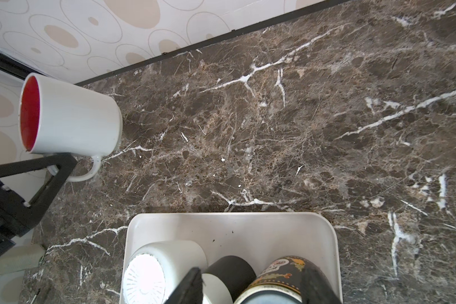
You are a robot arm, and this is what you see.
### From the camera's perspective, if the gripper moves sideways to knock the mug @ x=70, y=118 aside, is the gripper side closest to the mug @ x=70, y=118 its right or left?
left

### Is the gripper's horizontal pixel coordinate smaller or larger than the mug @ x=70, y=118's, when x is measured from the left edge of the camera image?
larger

